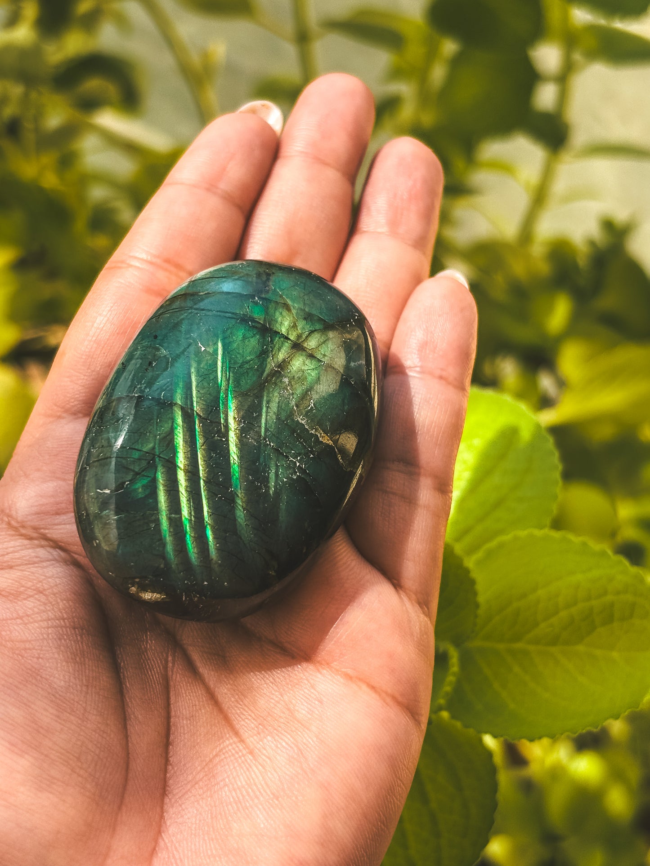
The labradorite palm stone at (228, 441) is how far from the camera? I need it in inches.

7.9 inches.

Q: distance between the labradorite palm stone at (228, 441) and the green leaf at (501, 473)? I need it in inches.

2.2 inches.

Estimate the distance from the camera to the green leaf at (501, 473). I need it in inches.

8.6 inches.

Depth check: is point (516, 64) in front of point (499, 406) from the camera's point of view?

No.

